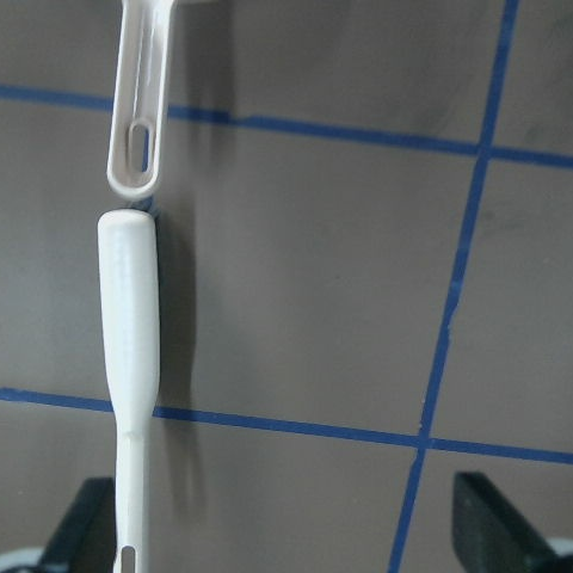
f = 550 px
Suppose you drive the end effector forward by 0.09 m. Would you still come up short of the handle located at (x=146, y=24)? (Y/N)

Y.

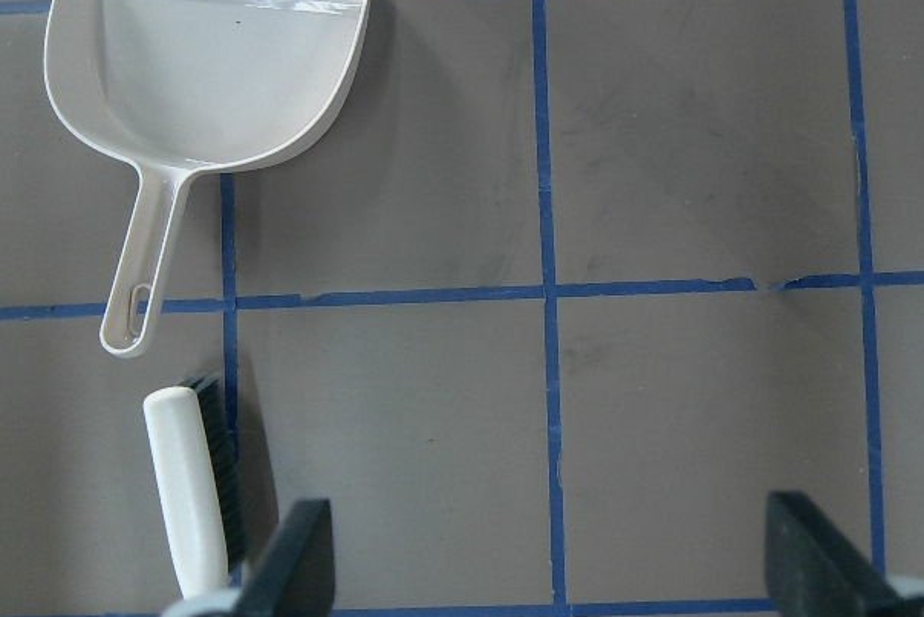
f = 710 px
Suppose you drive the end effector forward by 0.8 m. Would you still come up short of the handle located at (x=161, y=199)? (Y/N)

N.

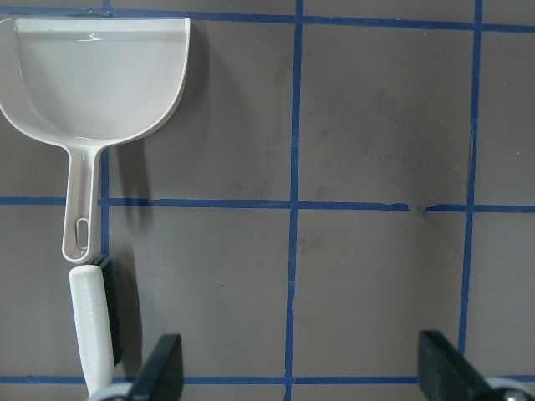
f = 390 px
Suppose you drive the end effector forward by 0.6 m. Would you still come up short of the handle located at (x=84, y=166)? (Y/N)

N.

